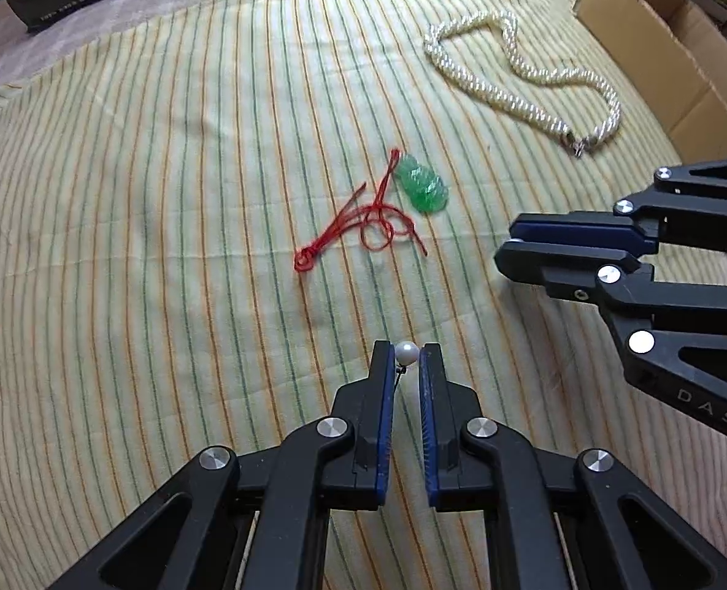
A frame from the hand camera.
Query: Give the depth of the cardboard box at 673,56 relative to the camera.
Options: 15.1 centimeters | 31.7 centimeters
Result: 15.1 centimeters
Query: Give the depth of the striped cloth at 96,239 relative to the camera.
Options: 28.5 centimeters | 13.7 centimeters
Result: 13.7 centimeters
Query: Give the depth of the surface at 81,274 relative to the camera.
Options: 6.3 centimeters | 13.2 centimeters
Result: 13.2 centimeters
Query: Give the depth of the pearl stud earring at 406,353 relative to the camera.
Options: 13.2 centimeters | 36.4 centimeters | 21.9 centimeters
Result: 13.2 centimeters
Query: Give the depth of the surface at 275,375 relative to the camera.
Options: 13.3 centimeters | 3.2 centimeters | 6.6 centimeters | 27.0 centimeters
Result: 13.3 centimeters
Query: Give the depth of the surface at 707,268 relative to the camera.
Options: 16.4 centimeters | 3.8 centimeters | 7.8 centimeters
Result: 16.4 centimeters
